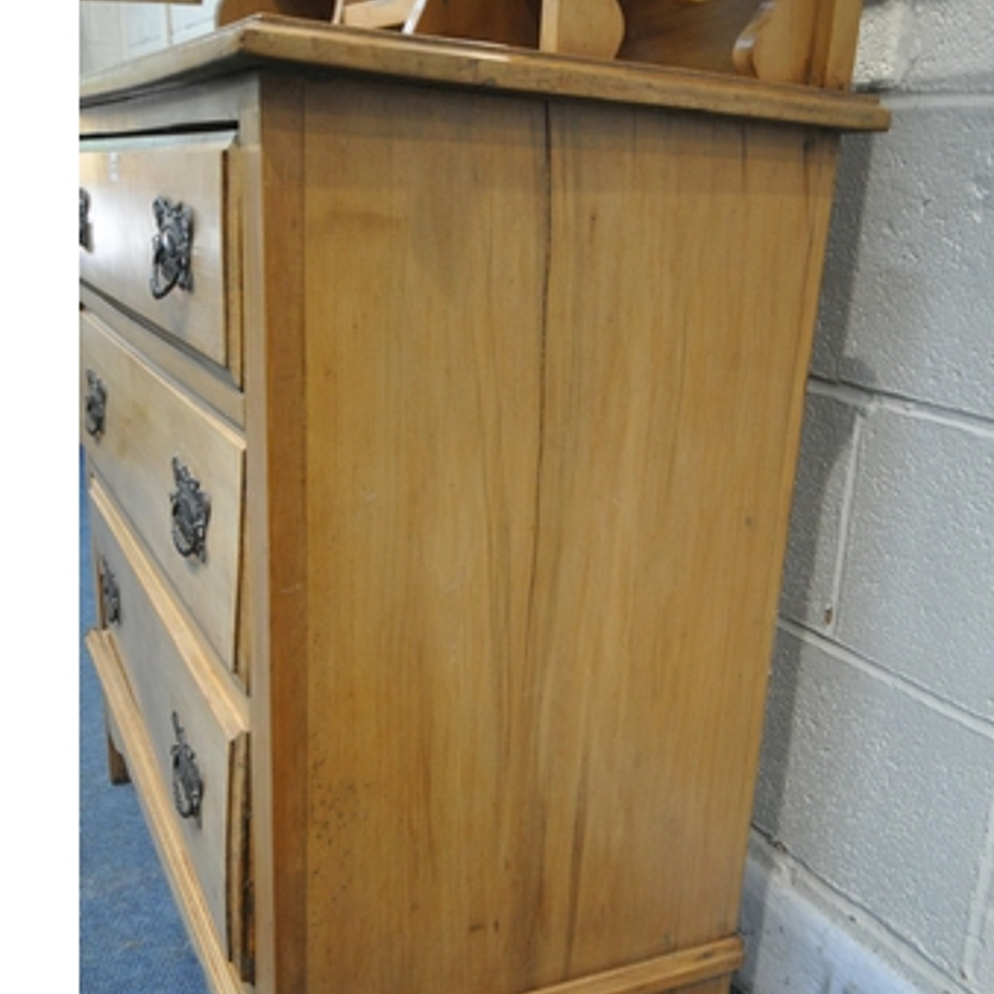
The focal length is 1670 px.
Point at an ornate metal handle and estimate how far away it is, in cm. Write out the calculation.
Position in the image: (186, 775)
Endpoints: (171, 711), (197, 825)
Size in pixels = √((197 - 171)² + (825 - 711)²) = 117 px
Physical size ≈ 8.4 cm
Depth = focal length × physical size / size in pixels = 1670 × 8.4 / 117 = 119.9 cm
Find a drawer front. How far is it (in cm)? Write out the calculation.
Position in the image: (177, 713)
Endpoints: (95, 479), (236, 942)
Size in pixels = √((236 - 95)² + (942 - 479)²) = 484 px
Physical size ≈ 34.9 cm
Depth = focal length × physical size / size in pixels = 1670 × 34.9 / 484 = 120.4 cm
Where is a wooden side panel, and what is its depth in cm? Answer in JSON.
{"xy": [543, 535], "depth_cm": 107.8}
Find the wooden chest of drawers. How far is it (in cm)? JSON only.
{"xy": [447, 564], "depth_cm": 104.8}
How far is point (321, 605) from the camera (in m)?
1.02
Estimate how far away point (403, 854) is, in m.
1.10
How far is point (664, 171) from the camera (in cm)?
103.7
